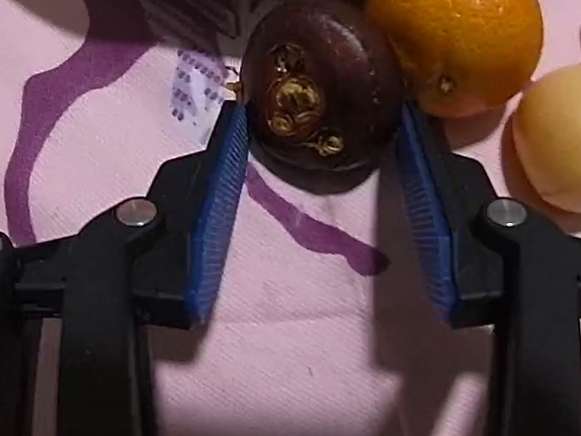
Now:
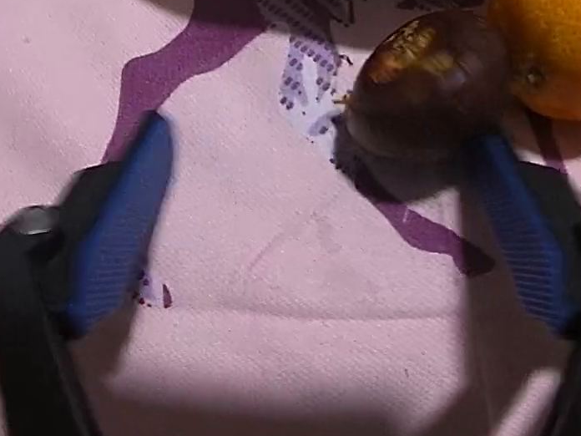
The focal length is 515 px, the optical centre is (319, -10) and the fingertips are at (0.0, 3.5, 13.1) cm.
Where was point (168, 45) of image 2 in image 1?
[65, 62]
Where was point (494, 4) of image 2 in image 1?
[372, 8]
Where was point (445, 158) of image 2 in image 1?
[336, 162]
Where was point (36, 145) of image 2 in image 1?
out of view
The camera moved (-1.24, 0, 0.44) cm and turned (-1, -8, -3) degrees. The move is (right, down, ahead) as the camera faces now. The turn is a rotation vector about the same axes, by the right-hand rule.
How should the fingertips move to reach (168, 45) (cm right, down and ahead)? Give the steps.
In image 1: (65, 62)
Lens distortion: too large to triangulate
Depth: about 14.0 cm
Right of the camera: about -4.3 cm
Down from the camera: about 1.6 cm
From the fingertips = (right, down, depth) - fingertips = (-4.3, 1.6, 14.0) - (0.0, 3.5, 13.1) = (-4.3, -1.9, 0.9) cm
Between the fingers? maybe
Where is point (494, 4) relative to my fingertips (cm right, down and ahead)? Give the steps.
In image 1: (372, 8)
Lens distortion: too large to triangulate
Depth: about 12.4 cm
Right of the camera: about 4.4 cm
Down from the camera: about 0.4 cm
From the fingertips = (right, down, depth) - fingertips = (4.4, 0.4, 12.4) - (0.0, 3.5, 13.1) = (4.4, -3.1, -0.7) cm
Between the fingers? no
